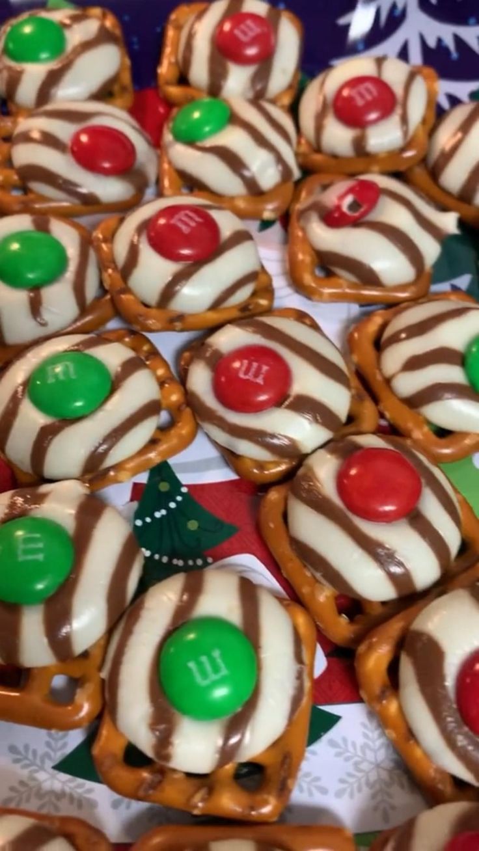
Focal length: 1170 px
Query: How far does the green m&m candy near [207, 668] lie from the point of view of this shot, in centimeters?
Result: 15.6
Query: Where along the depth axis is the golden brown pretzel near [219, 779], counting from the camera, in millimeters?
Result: 159
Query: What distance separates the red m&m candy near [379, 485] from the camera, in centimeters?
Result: 16.9
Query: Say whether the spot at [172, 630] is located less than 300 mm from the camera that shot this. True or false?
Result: True.
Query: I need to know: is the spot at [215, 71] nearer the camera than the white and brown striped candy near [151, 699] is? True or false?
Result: False.
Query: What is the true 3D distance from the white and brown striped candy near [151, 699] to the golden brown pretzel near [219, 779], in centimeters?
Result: 1.4
